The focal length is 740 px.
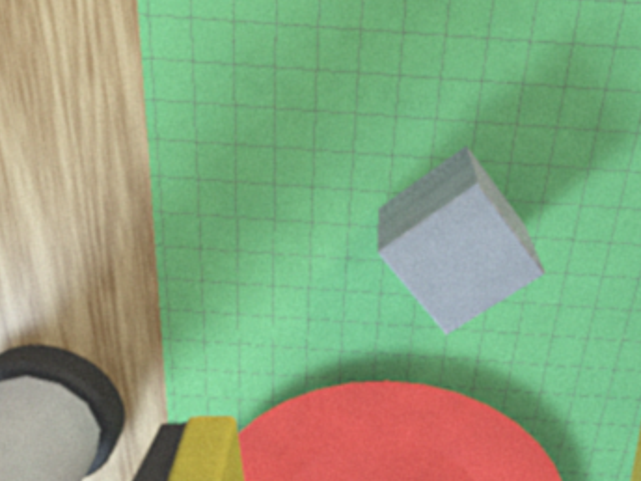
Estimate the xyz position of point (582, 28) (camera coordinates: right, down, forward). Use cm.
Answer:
(12.0, -9.6, 33.8)

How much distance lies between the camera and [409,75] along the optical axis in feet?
1.16

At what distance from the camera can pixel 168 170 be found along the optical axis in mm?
382

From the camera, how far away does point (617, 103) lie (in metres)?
0.35

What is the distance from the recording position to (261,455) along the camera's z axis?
44.2cm

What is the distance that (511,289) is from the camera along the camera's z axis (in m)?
0.34

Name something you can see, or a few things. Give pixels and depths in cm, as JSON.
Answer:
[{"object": "block", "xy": [457, 241], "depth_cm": 32.7}]

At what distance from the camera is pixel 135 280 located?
411 millimetres

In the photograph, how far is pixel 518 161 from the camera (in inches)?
14.42

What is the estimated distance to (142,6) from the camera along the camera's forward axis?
350 mm

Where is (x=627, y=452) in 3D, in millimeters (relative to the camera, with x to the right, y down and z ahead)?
(187, 129, 436)
